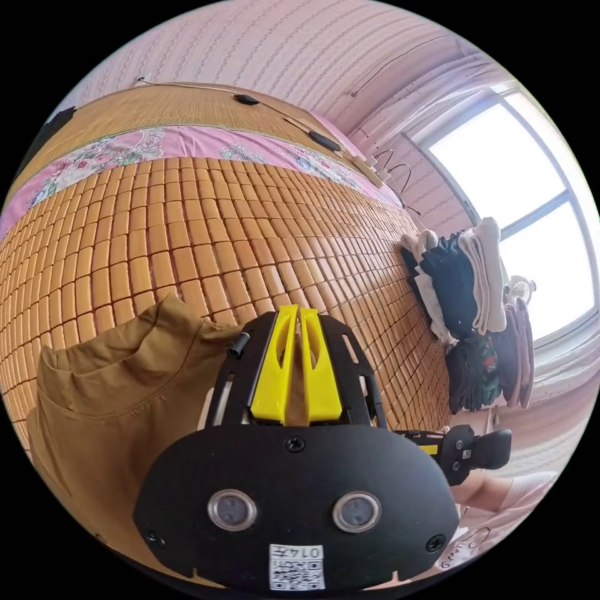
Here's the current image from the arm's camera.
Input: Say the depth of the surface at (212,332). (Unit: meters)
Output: About 0.160 meters
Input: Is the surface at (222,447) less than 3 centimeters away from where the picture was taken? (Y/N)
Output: N
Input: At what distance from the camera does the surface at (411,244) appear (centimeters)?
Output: About 46.6 centimeters
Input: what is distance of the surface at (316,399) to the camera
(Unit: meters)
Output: About 0.065 meters
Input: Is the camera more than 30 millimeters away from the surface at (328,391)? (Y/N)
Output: Y
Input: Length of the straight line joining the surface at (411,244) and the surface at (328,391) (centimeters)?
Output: About 56.1 centimeters
